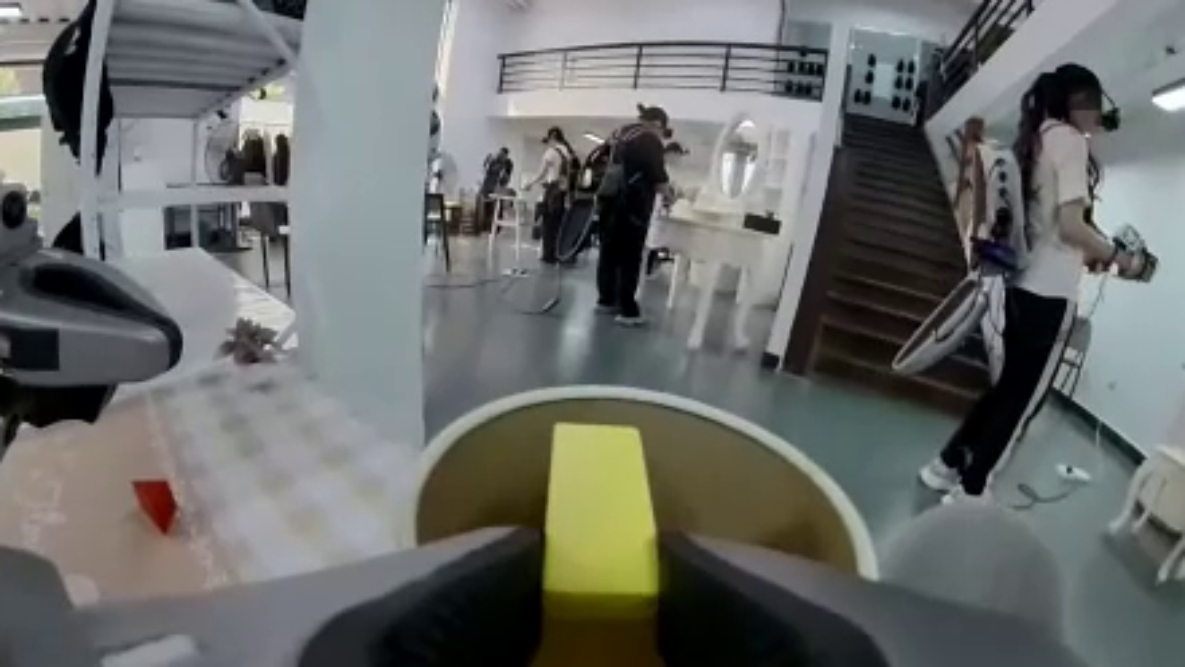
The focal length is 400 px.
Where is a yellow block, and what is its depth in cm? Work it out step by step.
Pixel: (603, 536)
Edge pixels: (546, 521), (654, 521)
Apparent size = 654 - 546 = 108 px
True size: about 3.1 cm
Distance from the camera = focal length * true size / apparent size = 400 * 3.1 / 108 = 11.5 cm
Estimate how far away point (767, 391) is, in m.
2.018
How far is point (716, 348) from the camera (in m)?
2.541
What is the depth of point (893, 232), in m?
3.019
